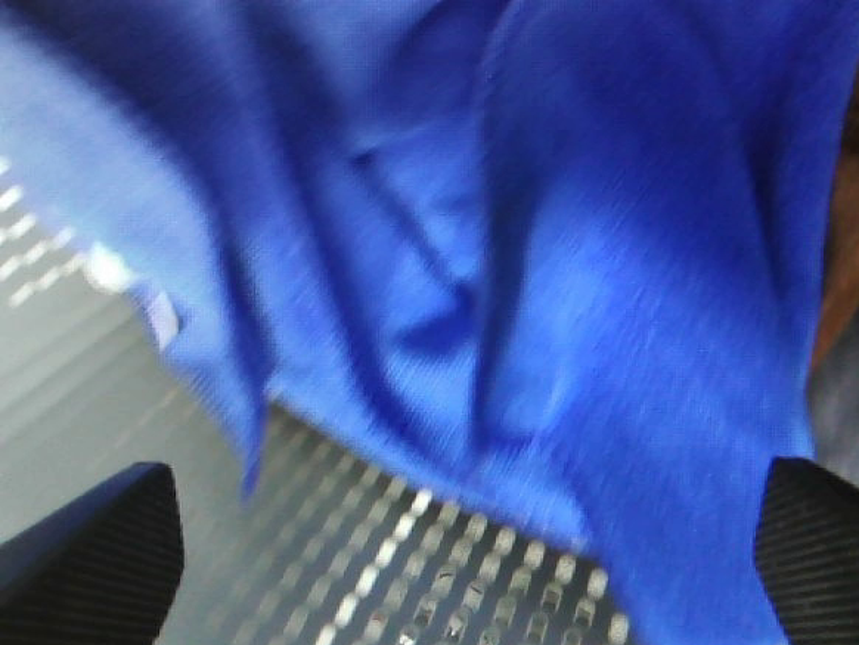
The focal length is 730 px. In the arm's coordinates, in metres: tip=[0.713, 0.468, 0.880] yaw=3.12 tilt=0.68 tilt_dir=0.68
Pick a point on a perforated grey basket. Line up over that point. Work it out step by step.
Perforated grey basket: pixel (444, 619)
Spot straight below the gripper: (615, 304)
Gap right in the image ≈ -0.019 m
Gap up in the image ≈ -0.109 m
Image right, in the arm's axes = (cos(yaw), sin(yaw)) = (cos(3.12), sin(3.12)) = (-1.000, 0.022)
Image up, in the arm's axes = (-sin(yaw), cos(yaw)) = (-0.022, -1.000)
Move = gap right × image right + gap up × image up = -0.019 × (-1.000, 0.022) + (-0.109) × (-0.022, -1.000) = (0.021, 0.109) m
New position = tip + move = (0.713, 0.468) + (0.021, 0.109) = (0.734, 0.577) m
Length of the move = √(0.021² + 0.109²) = 0.111 m
Lined up before moving (within 0.02 m)? 0.111 ≥ 0.02, so no
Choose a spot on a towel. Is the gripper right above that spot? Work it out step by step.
Towel: pixel (591, 295)
Spot straight below the gripper: (615, 304)
Gap right in the image ≈ -0.006 m
Gap up in the image ≈ -0.001 m
Image right, in the arm's axes = (cos(yaw), sin(yaw)) = (cos(3.12), sin(3.12)) = (-1.000, 0.022)
Image up, in the arm's axes = (-sin(yaw), cos(yaw)) = (-0.022, -1.000)
Move = gap right × image right + gap up × image up = -0.006 × (-1.000, 0.022) + (-0.001) × (-0.022, -1.000) = (0.006, 0.001) m
New position = tip + move = (0.713, 0.468) + (0.006, 0.001) = (0.719, 0.469) m
Length of the move = √(0.006² + 0.001²) = 0.006 m
Lined up (within 0.02 m)? 0.006 < 0.02, so yes
